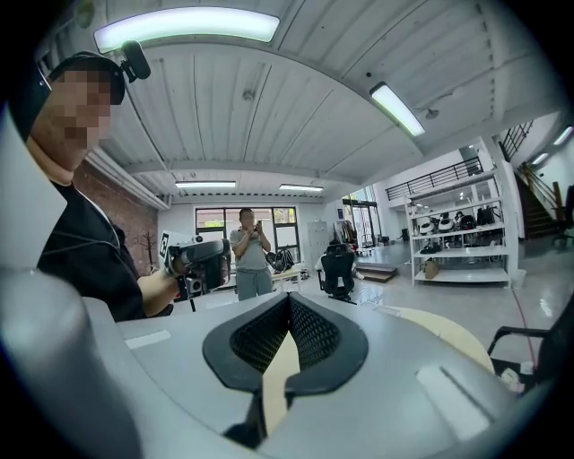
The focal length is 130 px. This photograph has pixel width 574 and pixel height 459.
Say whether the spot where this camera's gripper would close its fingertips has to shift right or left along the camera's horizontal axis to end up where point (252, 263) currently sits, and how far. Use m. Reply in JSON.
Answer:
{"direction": "left", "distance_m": 0.409}

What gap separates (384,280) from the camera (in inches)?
105.92

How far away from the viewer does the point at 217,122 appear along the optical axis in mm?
1389

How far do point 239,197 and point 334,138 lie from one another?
324.8cm

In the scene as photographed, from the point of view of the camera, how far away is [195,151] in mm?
1826

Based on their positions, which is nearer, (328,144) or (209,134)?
(209,134)

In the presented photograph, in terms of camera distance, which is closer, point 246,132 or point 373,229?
point 246,132

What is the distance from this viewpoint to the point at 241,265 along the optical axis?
58.70 inches

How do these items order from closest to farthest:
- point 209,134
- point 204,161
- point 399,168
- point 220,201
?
point 209,134
point 204,161
point 399,168
point 220,201

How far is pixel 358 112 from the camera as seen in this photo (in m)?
1.402

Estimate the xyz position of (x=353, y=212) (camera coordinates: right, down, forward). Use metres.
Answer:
(2.925, -0.644, 5.623)

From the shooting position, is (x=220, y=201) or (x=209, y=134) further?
(x=220, y=201)

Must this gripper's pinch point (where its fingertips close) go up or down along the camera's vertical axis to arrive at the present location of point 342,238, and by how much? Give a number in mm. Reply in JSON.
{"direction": "down", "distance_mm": 416}

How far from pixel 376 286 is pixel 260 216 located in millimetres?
4043

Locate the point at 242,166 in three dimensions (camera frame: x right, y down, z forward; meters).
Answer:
(-0.874, -1.160, 2.394)

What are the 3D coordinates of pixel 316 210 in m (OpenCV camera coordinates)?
(1.147, -0.664, 5.396)

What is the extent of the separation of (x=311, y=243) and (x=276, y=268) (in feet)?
7.764

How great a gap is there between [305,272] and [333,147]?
3.643m

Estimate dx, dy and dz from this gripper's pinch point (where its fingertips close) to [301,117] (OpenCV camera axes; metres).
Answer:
(0.194, -1.530, 1.429)

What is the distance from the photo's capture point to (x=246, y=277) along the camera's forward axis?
1.489 meters

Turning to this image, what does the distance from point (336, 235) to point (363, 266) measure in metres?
1.868

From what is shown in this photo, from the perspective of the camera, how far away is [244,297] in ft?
4.794

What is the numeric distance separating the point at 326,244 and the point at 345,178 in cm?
236.1

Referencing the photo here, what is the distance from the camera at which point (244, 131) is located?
1.660m

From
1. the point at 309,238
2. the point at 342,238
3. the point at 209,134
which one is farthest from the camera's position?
the point at 342,238

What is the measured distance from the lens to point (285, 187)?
10.103 ft

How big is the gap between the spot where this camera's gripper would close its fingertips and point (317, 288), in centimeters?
348.0
